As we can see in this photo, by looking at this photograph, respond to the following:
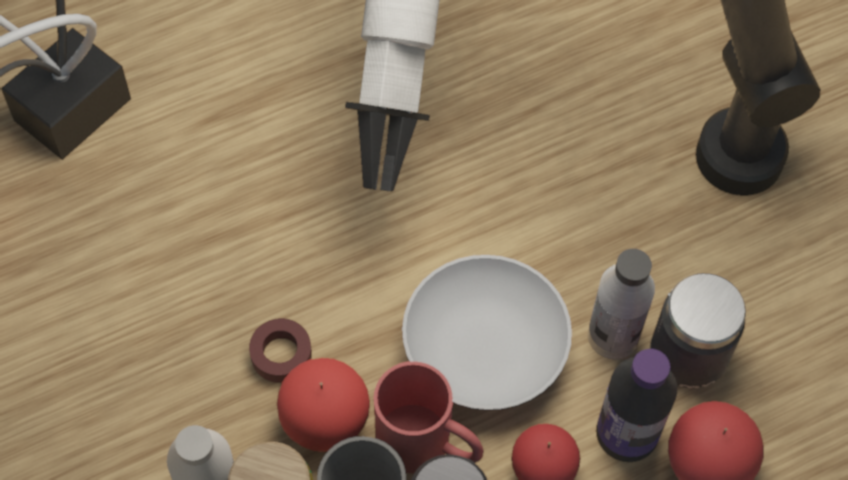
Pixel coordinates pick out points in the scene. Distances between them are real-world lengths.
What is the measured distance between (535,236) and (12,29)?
52.6cm

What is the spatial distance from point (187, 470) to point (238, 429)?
5.08 inches

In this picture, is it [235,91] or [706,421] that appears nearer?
[706,421]

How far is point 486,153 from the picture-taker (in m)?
1.540

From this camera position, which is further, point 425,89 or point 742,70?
point 425,89

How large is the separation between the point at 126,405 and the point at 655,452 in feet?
1.569

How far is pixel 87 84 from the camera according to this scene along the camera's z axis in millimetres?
1496

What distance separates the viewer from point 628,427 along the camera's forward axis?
52.03 inches

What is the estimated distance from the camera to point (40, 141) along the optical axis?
153.3cm

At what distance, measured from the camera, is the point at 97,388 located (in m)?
1.418

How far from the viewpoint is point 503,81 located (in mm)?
1580

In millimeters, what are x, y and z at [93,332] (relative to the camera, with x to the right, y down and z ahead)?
(-306, 86, 1444)

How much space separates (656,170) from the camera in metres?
1.534

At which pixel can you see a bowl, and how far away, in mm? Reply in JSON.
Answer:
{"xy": [489, 330], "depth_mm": 1446}

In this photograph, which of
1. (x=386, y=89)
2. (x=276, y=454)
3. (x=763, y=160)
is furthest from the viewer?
(x=763, y=160)

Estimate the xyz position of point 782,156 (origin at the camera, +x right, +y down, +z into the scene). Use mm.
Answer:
(345, -80, 1502)

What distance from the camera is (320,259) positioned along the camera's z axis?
148.2cm

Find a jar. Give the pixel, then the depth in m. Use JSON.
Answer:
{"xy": [700, 328], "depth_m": 1.344}

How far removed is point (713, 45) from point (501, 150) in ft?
0.838
